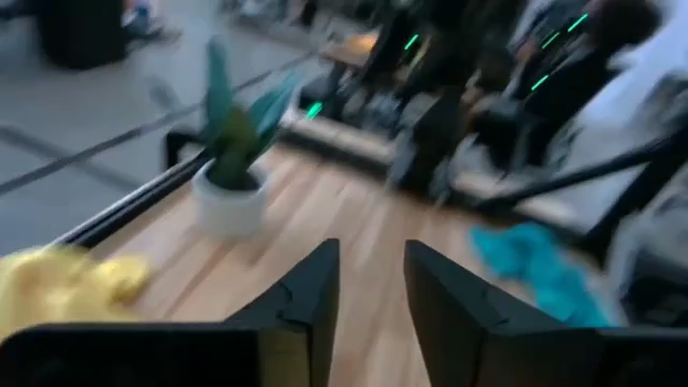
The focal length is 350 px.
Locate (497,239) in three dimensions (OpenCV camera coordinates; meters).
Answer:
(0.271, 0.076, 0.624)

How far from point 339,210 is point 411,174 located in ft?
0.609

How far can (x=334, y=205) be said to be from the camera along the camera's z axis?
0.615 metres

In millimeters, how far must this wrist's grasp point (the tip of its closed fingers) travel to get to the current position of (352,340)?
327

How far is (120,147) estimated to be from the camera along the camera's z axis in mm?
2082

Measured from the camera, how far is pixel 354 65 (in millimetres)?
1657

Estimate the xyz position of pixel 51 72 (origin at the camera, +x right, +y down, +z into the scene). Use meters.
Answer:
(-2.264, -0.952, 2.640)

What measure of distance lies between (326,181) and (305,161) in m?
0.073

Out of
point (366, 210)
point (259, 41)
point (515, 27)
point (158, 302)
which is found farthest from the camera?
point (259, 41)

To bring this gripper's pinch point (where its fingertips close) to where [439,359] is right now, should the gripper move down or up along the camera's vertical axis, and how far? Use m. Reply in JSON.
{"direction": "down", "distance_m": 0.018}

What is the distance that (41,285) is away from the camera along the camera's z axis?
306mm

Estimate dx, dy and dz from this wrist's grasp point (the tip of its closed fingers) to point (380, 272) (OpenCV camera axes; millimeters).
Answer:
(39, 91, 396)

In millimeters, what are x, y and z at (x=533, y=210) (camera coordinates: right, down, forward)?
(399, 29, 737)

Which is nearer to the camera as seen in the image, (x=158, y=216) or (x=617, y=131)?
(x=158, y=216)

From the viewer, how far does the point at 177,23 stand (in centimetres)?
444.9

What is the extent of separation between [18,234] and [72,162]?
0.571 m

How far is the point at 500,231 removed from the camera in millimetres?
668

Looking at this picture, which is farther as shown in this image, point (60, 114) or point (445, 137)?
point (60, 114)

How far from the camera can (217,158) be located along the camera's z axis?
44.4 cm

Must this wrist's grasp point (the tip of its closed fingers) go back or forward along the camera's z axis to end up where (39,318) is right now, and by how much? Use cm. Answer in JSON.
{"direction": "forward", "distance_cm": 18.1}

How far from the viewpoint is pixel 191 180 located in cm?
58.0

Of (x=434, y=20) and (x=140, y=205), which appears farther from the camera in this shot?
(x=140, y=205)

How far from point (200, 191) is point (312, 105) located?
1.747m

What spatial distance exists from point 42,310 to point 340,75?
167.7 cm

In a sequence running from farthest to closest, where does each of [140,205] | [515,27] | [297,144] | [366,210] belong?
[297,144], [366,210], [140,205], [515,27]

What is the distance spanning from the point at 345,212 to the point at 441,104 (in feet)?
0.858

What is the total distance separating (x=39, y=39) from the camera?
263.3 centimetres
